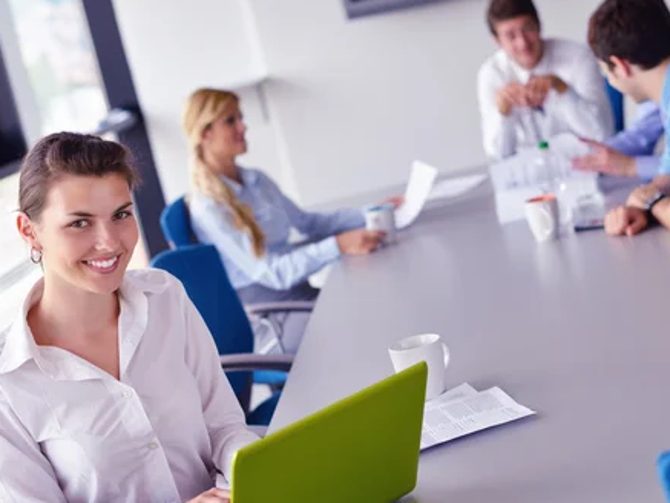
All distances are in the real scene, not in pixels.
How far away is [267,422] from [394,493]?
1368 millimetres

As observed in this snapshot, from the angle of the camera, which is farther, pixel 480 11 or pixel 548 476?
pixel 480 11

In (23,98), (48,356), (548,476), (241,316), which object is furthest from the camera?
(23,98)

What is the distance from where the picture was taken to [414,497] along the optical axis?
1.57 metres

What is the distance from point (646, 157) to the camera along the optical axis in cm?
340

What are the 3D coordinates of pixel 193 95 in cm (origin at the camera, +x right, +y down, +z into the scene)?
(-45, -49, 356)

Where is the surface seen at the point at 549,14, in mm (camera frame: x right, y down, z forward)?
(1029, -1136, 5381)

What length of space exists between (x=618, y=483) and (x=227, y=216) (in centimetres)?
215

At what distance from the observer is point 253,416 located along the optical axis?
2941 millimetres

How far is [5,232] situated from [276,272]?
132cm

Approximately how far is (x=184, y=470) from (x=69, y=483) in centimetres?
21

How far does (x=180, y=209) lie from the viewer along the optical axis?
11.5 feet

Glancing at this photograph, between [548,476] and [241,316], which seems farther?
[241,316]

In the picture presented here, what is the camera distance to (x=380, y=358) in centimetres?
224

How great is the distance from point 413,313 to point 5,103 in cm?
219

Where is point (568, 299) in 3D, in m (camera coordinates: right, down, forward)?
(0.49, 0.10, 2.35)

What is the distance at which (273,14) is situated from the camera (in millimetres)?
5469

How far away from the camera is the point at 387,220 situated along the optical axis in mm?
3267

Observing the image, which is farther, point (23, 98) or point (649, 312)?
point (23, 98)

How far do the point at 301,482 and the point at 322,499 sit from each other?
57 millimetres

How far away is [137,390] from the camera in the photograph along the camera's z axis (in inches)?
76.1

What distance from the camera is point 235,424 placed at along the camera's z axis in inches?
81.9

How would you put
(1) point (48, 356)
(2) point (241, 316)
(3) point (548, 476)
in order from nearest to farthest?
(3) point (548, 476), (1) point (48, 356), (2) point (241, 316)
